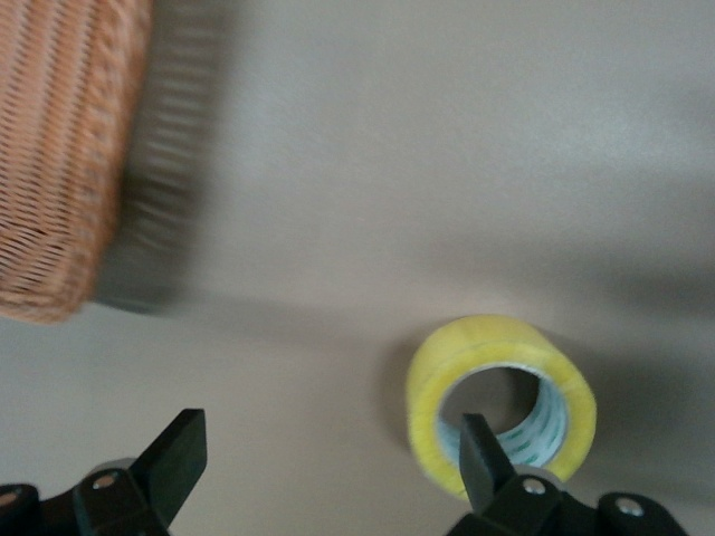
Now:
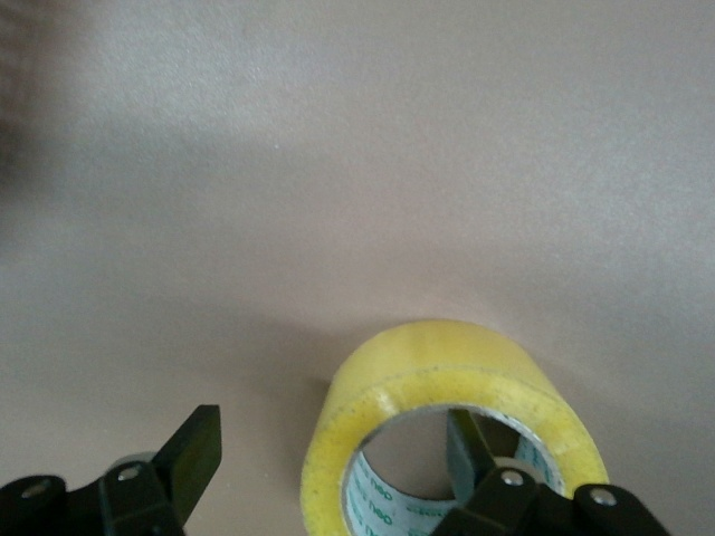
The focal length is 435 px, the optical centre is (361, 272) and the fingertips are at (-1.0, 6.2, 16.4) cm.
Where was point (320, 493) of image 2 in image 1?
[421, 429]
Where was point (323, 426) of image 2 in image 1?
[418, 387]
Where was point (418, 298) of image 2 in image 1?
[463, 301]
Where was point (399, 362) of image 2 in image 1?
[459, 343]
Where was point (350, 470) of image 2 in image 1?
[438, 412]
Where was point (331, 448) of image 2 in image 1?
[425, 400]
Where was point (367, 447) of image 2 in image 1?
[448, 396]
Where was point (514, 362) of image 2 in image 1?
[528, 334]
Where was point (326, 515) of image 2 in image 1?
[427, 442]
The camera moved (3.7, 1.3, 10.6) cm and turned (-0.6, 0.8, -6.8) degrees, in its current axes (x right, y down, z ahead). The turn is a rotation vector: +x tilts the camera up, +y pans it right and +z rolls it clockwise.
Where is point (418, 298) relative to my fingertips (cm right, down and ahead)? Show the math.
Match in image 1: (463, 301)
Lens distortion: small
Without the rotation = (463, 301) rotated by (0.6, -0.8, 6.8) degrees = (453, 308)
Parallax in x = 453 - 418 = 35 px
Pixels from centre = 453 - 361 = 92 px
Depth = (focal length · move right - pixels from centre · move ahead) / parallax = (435 · 3.7 - 92 · 10.6) / 35 = (1609.5 - 975.2) / 35 = 634.3 / 35 = 18.1 cm
Right of the camera = (x - centre x) · depth / focal length = (418 - 361) · 18.1 / 435 = 2.4 cm
Down from the camera = (y - centre y) · depth / focal length = (298 - 272) · 18.1 / 435 = 1.1 cm
From the fingertips = (right, down, depth) - fingertips = (2.4, 1.1, 18.1) - (-1.0, 6.2, 16.4) = (3.4, -5.1, 1.7) cm
If I closed now, would that point be between the fingertips? no
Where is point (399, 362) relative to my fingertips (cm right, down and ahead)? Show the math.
Match in image 1: (459, 343)
Lens distortion: small
Without the rotation = (459, 343) rotated by (0.6, -0.8, 6.8) degrees = (444, 349)
Parallax in x = 444 - 399 = 45 px
Pixels from centre = 444 - 361 = 83 px
Depth = (focal length · move right - pixels from centre · move ahead) / parallax = (435 · 3.7 - 83 · 10.6) / 45 = (1609.5 - 879.8) / 45 = 729.7 / 45 = 16.2 cm
Right of the camera = (x - centre x) · depth / focal length = (399 - 361) · 16.2 / 435 = 1.4 cm
Down from the camera = (y - centre y) · depth / focal length = (362 - 272) · 16.2 / 435 = 3.4 cm
From the fingertips = (right, down, depth) - fingertips = (1.4, 3.4, 16.2) - (-1.0, 6.2, 16.4) = (2.4, -2.8, -0.2) cm
If I closed now, would that point be between the fingertips? no
